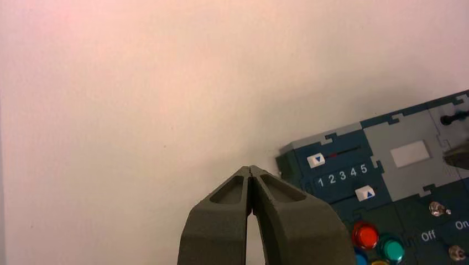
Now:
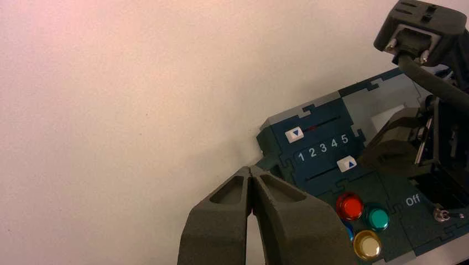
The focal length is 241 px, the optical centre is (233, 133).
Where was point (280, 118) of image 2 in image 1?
[303, 144]
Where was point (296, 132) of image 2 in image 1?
[318, 158]
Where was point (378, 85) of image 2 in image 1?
[398, 120]
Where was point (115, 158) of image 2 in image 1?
[139, 165]
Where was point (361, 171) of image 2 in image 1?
[379, 202]
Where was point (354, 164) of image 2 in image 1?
[372, 194]
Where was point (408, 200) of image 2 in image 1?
[423, 235]
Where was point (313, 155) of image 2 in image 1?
[332, 182]
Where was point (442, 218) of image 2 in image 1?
[457, 257]
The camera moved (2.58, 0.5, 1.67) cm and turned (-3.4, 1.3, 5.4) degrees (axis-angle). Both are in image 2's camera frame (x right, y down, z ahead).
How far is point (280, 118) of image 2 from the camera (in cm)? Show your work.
In image 1: (303, 144)
Lens distortion: small
With the camera's turn undone = (303, 144) rotated by (3.4, -1.3, -5.4) degrees = (297, 123)
Shift in x = 297 - 280 = 17 px
Pixels from centre = 297 - 233 = 64 px
Depth = (focal length * move right - pixels from centre * move ahead) / shift = (241 * 2.58 - 64 * 1.67) / 17 = (621.78 - 106.88) / 17 = 514.9 / 17 = 30.3 cm
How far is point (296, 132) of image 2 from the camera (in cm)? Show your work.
In image 1: (318, 158)
Lens distortion: small
With the camera's turn undone = (318, 158) rotated by (3.4, -1.3, -5.4) degrees = (313, 136)
Shift in x = 313 - 296 = 17 px
Pixels from centre = 313 - 233 = 80 px
Depth = (focal length * move right - pixels from centre * move ahead) / shift = (241 * 2.58 - 80 * 1.67) / 17 = (621.78 - 133.6) / 17 = 488.18 / 17 = 28.7 cm
